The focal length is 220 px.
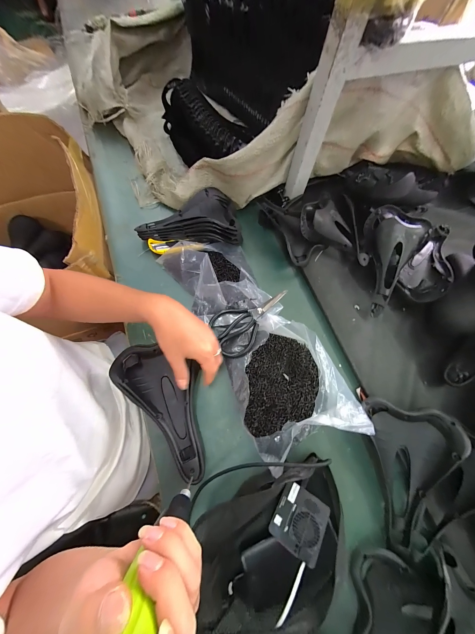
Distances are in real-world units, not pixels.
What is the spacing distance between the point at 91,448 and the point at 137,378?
12.7 cm

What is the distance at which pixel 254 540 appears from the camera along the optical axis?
35.3cm

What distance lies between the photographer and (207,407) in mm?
429

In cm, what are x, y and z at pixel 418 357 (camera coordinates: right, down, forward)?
(39.7, 8.8, 47.4)

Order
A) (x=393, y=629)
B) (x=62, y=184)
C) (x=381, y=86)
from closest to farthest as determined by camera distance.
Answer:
(x=393, y=629), (x=381, y=86), (x=62, y=184)

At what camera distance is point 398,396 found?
43.5cm

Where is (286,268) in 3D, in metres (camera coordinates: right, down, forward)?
(0.131, -0.128, 0.572)

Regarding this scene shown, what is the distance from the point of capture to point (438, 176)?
2.209 ft

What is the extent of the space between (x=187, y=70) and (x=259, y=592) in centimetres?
148.0

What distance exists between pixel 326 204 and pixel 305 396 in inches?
18.43

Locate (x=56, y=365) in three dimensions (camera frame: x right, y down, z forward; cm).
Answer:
(-28.6, 7.7, 34.1)

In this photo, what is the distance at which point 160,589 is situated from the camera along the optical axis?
5.99 inches

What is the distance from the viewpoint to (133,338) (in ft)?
1.575

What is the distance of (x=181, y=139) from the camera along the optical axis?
26.95 inches

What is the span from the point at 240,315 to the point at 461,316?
44.6 centimetres

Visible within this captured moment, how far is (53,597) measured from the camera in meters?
0.260

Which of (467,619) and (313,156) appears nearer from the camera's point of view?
(467,619)

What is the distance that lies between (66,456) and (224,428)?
9.58 inches

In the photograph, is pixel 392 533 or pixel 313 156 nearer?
pixel 392 533

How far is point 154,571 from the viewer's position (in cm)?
15.9

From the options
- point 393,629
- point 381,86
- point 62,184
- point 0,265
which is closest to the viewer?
point 0,265

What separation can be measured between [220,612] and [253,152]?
79.3 cm

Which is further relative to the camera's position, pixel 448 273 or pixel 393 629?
pixel 448 273
